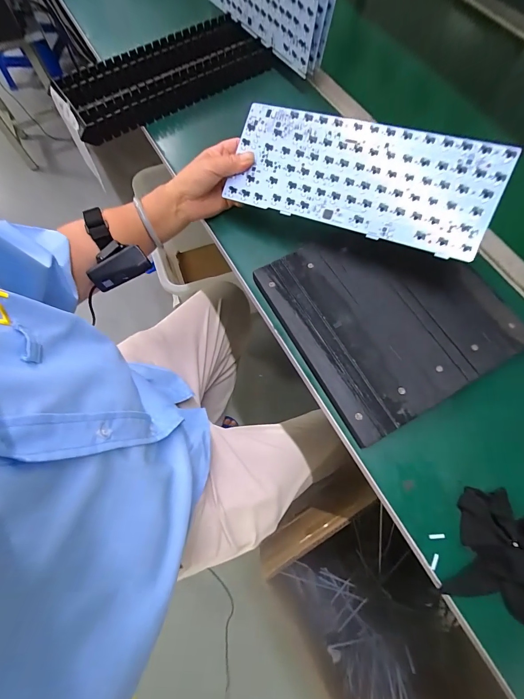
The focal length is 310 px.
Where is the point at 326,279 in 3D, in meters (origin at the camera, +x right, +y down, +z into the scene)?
(0.082, -0.089, 0.398)

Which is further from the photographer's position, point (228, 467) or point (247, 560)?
point (247, 560)

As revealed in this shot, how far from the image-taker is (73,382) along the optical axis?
247 millimetres

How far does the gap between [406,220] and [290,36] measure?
40.9 centimetres

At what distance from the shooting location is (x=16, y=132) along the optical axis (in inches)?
59.15

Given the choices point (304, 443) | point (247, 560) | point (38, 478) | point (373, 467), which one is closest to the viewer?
point (38, 478)

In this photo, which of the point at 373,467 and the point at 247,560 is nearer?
the point at 373,467

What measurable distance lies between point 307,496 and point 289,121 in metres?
0.659

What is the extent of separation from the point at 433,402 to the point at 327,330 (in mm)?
140

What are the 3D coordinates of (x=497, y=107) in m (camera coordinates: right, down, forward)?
(0.803, -0.824, 1.064)

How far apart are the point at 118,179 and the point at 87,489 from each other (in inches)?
54.09

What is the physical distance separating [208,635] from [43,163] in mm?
1972

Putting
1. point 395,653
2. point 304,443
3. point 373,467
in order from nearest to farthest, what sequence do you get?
point 373,467, point 304,443, point 395,653

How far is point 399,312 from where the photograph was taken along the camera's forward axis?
37.8 cm

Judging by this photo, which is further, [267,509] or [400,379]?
[267,509]

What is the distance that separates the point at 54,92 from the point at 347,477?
34.03 inches

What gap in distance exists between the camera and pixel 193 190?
0.397 metres

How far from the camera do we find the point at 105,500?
0.231 meters

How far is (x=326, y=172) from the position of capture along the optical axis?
37.8cm

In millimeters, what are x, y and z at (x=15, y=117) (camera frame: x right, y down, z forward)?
(-1189, -1119, 1505)

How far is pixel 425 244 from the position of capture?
34.6cm

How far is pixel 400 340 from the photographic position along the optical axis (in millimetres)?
364

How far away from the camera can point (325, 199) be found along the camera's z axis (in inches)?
14.92
